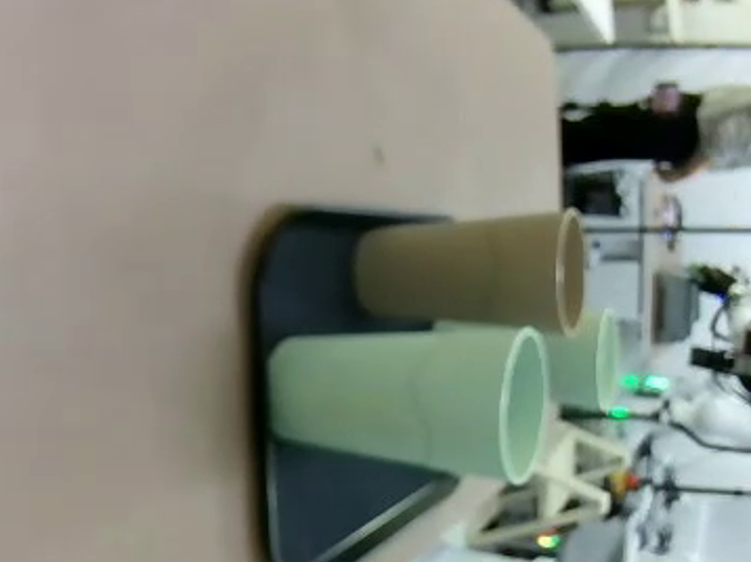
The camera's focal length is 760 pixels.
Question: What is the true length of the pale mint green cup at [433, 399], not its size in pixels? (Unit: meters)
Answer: 0.170

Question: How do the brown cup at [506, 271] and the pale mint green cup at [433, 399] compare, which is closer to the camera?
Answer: pale mint green cup

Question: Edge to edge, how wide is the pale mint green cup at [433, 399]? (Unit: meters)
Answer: 0.073

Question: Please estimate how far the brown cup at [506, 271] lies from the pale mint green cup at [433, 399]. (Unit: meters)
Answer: 0.126

